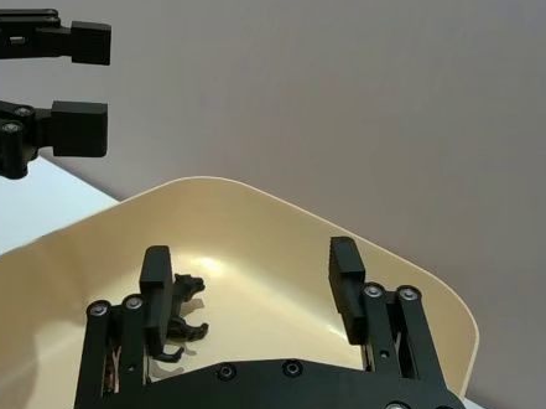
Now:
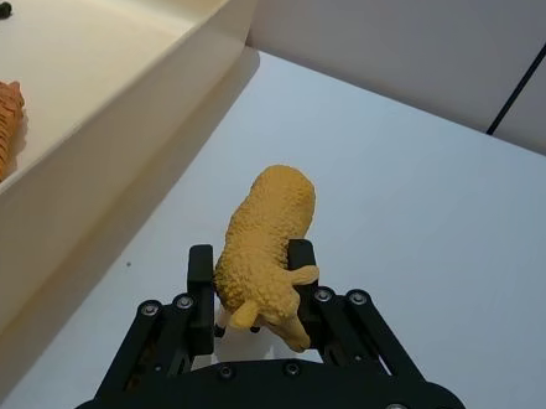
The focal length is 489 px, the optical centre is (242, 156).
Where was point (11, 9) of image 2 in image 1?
[207, 323]
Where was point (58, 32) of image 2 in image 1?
[248, 357]
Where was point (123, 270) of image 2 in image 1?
out of view
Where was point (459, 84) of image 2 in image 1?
out of view
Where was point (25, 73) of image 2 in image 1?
out of view
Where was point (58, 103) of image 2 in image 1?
out of view
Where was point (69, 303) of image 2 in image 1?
out of view
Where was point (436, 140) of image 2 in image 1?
out of view
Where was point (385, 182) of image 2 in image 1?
out of view
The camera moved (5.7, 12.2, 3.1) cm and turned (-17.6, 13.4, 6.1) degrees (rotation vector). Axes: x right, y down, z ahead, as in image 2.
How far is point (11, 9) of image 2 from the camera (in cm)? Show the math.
Same point in image 1: (207, 323)
Lens distortion: small
With the camera's turn undone = (207, 323) rotated by (17.6, -13.4, -6.1) degrees = (103, 179)
Parallax in y = 179 − 9 = 170 px
Pixels from centre = 179 − 156 = 23 px
Depth = (focal length × move down − pixels from centre × move ahead) ÷ parallax = (489 × 12.2 − 23 × 3.1) ÷ 170 = (5965.8 − 71.3) ÷ 170 = 5894.5 ÷ 170 = 34.7 cm
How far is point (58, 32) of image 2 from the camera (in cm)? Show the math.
Same point in image 1: (248, 357)
Lens distortion: small
With the camera's turn undone = (248, 357) rotated by (17.6, -13.4, -6.1) degrees = (148, 203)
Parallax in y = 203 − 32 = 171 px
Pixels from centre = 203 − 156 = 47 px
Depth = (focal length × move down − pixels from centre × move ahead) ÷ parallax = (489 × 12.2 − 47 × 3.1) ÷ 171 = (5965.8 − 145.7) ÷ 171 = 5820.1 ÷ 171 = 34.0 cm
